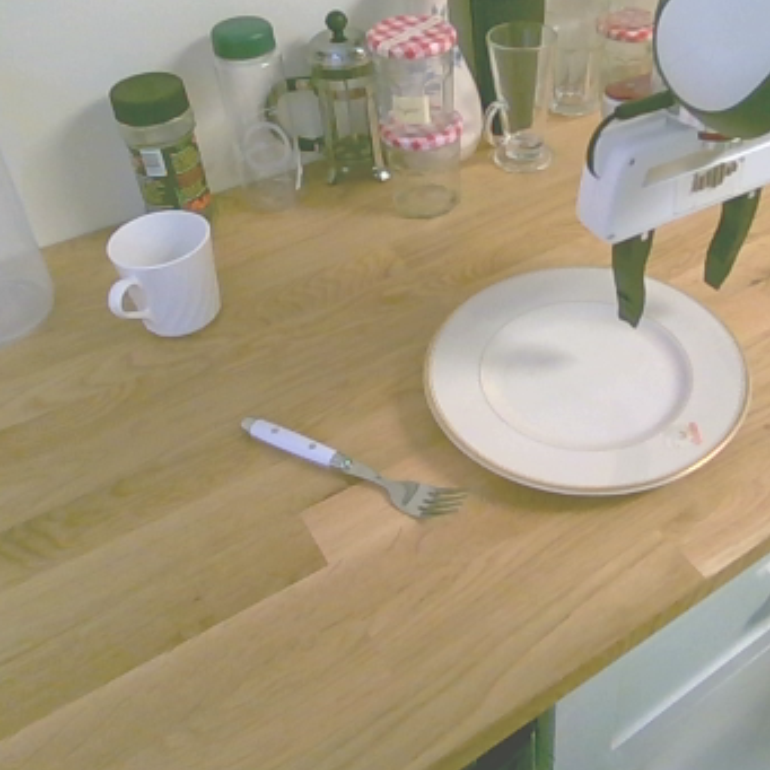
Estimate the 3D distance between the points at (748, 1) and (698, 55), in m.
0.035
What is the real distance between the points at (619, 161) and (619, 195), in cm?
2.6
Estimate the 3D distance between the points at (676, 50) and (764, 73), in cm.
4.9
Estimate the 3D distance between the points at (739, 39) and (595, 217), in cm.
19.9
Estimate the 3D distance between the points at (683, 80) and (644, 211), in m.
0.167
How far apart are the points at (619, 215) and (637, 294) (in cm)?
9.3
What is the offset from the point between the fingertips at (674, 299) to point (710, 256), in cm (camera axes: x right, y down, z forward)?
3.1, -3.5, 0.9
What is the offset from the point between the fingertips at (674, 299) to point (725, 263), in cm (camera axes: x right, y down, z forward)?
4.0, -2.9, -0.6
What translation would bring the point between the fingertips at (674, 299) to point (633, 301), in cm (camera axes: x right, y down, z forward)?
-3.9, 0.0, -4.1
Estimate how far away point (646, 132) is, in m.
0.575
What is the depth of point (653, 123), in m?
0.583
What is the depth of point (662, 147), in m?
0.579
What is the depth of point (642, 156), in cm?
57.3
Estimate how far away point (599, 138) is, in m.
0.565
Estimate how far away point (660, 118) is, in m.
0.585
